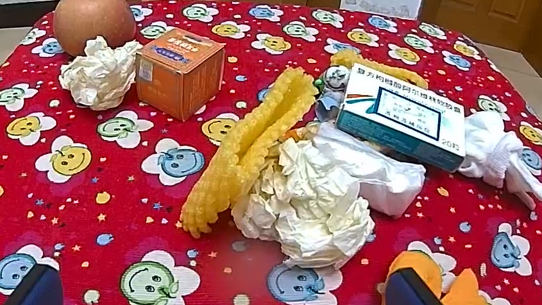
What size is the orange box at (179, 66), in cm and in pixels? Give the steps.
True span ≈ 6.0 cm
Edges: (165, 111), (191, 33)
Span in pixels = √((191 - 165)² + (111 - 33)²) = 82 px
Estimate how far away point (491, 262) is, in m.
0.20
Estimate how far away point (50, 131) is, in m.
0.26
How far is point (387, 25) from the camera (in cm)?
42.6
